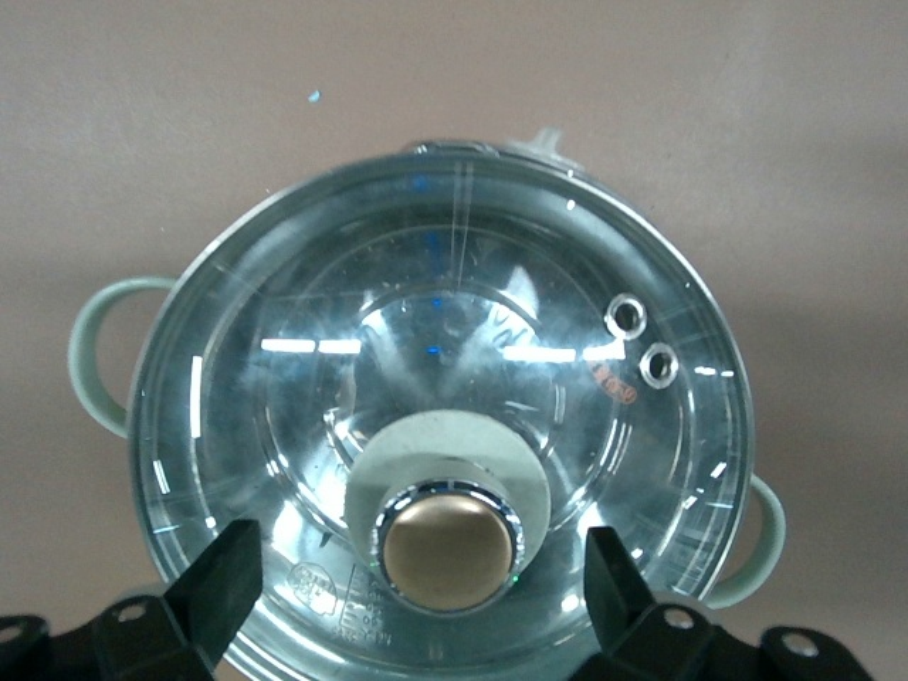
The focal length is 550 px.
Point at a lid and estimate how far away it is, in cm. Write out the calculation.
Position in the image: (603, 362)
Edges: (131, 411), (749, 411)
Size in pixels = 749 - 131 = 618 px
True size: about 23.3 cm
Depth = focal length * true size / size in pixels = 550 * 23.3 / 618 = 20.7 cm
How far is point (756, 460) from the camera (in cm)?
35.4
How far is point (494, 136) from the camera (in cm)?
31.4
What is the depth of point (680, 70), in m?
0.309
